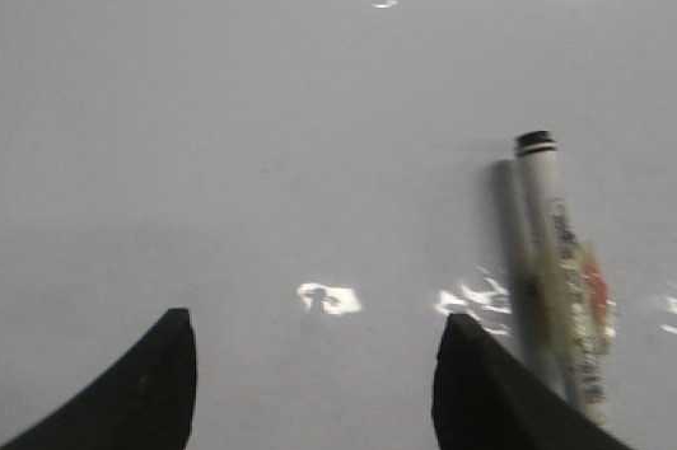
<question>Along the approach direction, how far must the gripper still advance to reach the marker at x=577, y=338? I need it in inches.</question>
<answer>3.9 in</answer>
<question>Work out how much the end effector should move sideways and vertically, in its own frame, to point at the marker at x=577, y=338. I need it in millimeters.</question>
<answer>Right: 97 mm and down: 67 mm</answer>
